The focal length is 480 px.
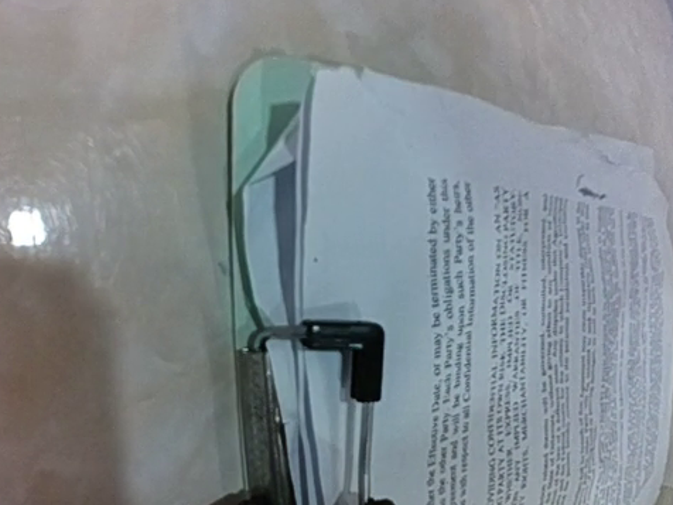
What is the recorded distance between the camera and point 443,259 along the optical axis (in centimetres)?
12.7

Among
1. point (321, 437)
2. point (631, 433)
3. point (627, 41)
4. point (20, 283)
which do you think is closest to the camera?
point (20, 283)

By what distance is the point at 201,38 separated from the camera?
98 millimetres

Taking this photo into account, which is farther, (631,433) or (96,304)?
(631,433)

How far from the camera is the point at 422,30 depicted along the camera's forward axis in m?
0.143

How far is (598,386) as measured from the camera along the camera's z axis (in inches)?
7.14

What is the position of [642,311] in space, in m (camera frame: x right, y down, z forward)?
(0.170, 0.031, 0.229)

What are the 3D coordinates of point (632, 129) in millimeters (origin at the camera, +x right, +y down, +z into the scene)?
(191, -81, 264)

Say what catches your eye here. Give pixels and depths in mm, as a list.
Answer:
- pale mint-green folder (245, 125): 101 mm

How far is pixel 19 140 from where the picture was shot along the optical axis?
0.243 feet

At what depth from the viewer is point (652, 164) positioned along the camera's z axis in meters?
0.285

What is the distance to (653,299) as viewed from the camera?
0.245 meters

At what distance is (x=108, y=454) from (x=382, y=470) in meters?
0.063

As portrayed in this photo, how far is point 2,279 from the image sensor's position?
0.071 m

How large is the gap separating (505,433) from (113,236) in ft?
0.403

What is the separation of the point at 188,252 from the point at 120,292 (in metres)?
0.016

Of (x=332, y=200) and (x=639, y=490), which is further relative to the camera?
(x=639, y=490)

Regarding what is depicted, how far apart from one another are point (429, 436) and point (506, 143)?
0.101 meters
